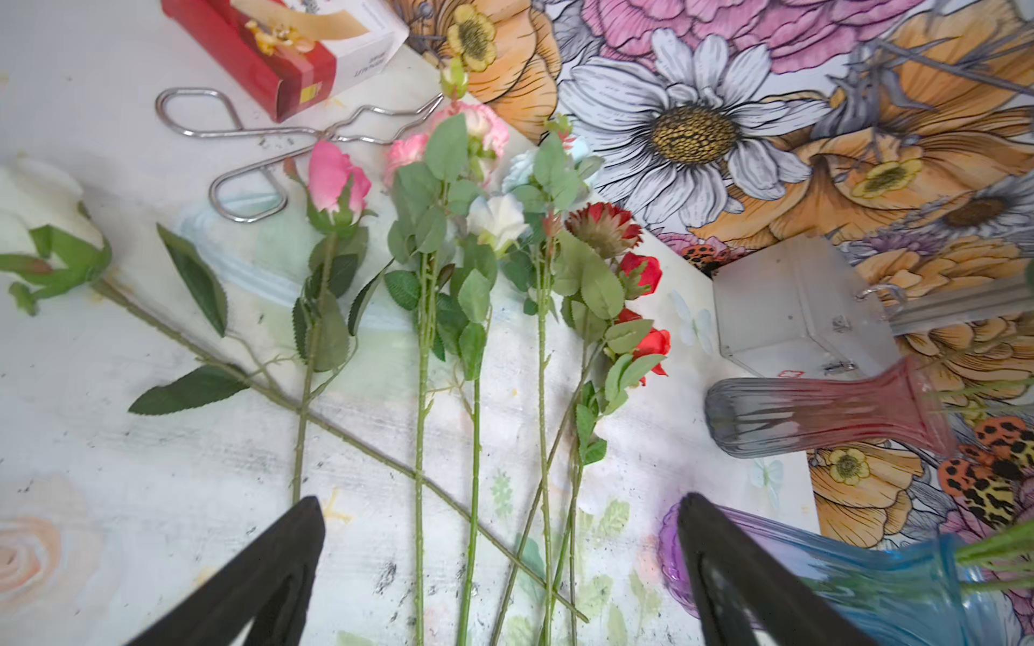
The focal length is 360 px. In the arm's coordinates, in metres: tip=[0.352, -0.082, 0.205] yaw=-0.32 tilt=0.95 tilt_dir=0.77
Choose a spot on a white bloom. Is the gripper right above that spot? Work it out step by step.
White bloom: at (497, 223)
Where the gripper would land: (350, 475)
Gap right in the picture ≈ 0.093 m
Gap up in the picture ≈ 0.202 m
Picture right, in the arm's axes = (cos(yaw), sin(yaw)) = (cos(-0.32), sin(-0.32)) = (0.949, -0.315)
Picture up, in the arm's axes = (-sin(yaw), cos(yaw)) = (0.315, 0.949)
Move = gap right * picture right + gap up * picture up = 0.093 * (0.949, -0.315) + 0.202 * (0.315, 0.949) = (0.152, 0.162) m
New position = tip + move = (0.352, -0.082) + (0.152, 0.162) = (0.504, 0.080) m
Distance to move = sqrt(0.152^2 + 0.162^2) = 0.222 m
Lined up (within 0.02 m)? 0.222 >= 0.02, so no
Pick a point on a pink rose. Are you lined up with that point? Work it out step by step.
Pink rose: at (407, 149)
Where the gripper would land: (350, 475)
Gap right in the picture ≈ 0.005 m
Gap up in the picture ≈ 0.241 m
Picture right, in the arm's axes = (cos(yaw), sin(yaw)) = (cos(-0.32), sin(-0.32)) = (0.949, -0.315)
Picture up, in the arm's axes = (-sin(yaw), cos(yaw)) = (0.315, 0.949)
Move = gap right * picture right + gap up * picture up = 0.005 * (0.949, -0.315) + 0.241 * (0.315, 0.949) = (0.081, 0.227) m
New position = tip + move = (0.352, -0.082) + (0.081, 0.227) = (0.433, 0.145) m
Distance to move = sqrt(0.081^2 + 0.227^2) = 0.241 m
Lined up (within 0.02 m)? 0.241 >= 0.02, so no
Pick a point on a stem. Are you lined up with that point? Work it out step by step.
Stem: at (332, 238)
Where the gripper would land: (350, 475)
Gap right in the picture ≈ -0.037 m
Gap up in the picture ≈ 0.159 m
Picture right, in the arm's axes = (cos(yaw), sin(yaw)) = (cos(-0.32), sin(-0.32)) = (0.949, -0.315)
Picture up, in the arm's axes = (-sin(yaw), cos(yaw)) = (0.315, 0.949)
Move = gap right * picture right + gap up * picture up = -0.037 * (0.949, -0.315) + 0.159 * (0.315, 0.949) = (0.015, 0.163) m
New position = tip + move = (0.352, -0.082) + (0.015, 0.163) = (0.367, 0.081) m
Distance to move = sqrt(0.015^2 + 0.163^2) = 0.164 m
Lined up (within 0.02 m)? 0.164 >= 0.02, so no
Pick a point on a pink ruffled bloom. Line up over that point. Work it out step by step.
Pink ruffled bloom: at (332, 169)
Where the gripper would land: (350, 475)
Gap right in the picture ≈ -0.047 m
Gap up in the picture ≈ 0.198 m
Picture right, in the arm's axes = (cos(yaw), sin(yaw)) = (cos(-0.32), sin(-0.32)) = (0.949, -0.315)
Picture up, in the arm's axes = (-sin(yaw), cos(yaw)) = (0.315, 0.949)
Move = gap right * picture right + gap up * picture up = -0.047 * (0.949, -0.315) + 0.198 * (0.315, 0.949) = (0.018, 0.203) m
New position = tip + move = (0.352, -0.082) + (0.018, 0.203) = (0.370, 0.121) m
Distance to move = sqrt(0.018^2 + 0.203^2) = 0.204 m
Lined up already (within 0.02 m)? 0.204 >= 0.02, so no
